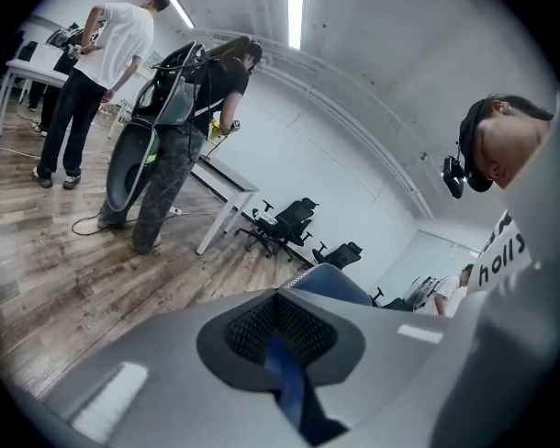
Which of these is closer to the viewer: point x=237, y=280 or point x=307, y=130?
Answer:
Point x=237, y=280
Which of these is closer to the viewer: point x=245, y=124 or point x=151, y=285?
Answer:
Point x=151, y=285
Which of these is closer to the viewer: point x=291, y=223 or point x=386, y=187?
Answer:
Point x=291, y=223
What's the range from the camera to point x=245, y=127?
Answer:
About 2.47m
